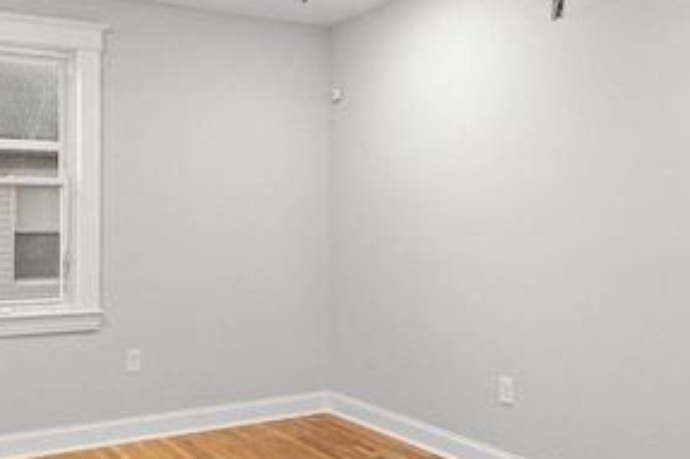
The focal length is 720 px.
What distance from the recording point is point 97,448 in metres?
3.97

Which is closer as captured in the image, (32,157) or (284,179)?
(32,157)

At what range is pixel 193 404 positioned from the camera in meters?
4.45

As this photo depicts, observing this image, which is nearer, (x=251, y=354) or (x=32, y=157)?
(x=32, y=157)

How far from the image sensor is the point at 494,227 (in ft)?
13.1

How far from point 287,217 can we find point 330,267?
0.49 meters

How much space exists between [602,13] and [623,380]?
5.42 feet

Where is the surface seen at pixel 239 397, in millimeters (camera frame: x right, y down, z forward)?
(-716, 1112, 4646)

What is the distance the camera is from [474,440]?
4.06 meters

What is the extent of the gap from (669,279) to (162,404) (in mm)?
2817

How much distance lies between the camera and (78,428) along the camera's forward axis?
397 centimetres

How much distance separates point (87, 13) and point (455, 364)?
9.67 feet

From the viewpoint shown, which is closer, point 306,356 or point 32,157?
point 32,157

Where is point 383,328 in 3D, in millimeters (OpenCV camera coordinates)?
(210, 629, 4649)

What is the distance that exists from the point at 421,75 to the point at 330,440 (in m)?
2.26

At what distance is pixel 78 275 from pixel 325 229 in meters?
1.79

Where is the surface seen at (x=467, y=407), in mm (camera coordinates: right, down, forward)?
(640, 986, 4113)

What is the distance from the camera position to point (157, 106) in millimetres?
4336

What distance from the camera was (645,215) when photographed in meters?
3.38

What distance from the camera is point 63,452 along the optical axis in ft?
12.7

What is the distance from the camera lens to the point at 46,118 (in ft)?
13.3
